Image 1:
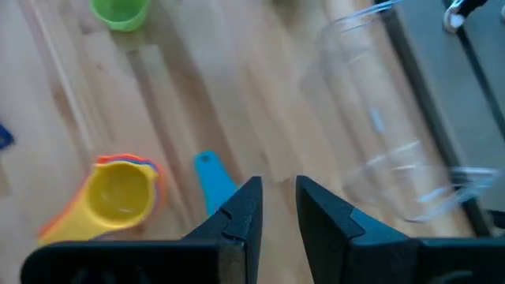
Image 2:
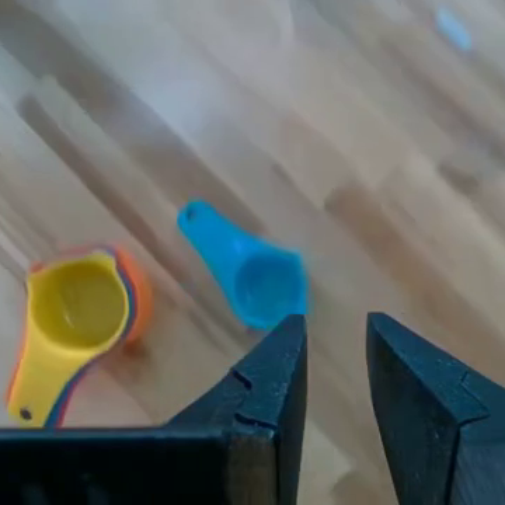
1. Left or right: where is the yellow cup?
left
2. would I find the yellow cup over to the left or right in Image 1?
left
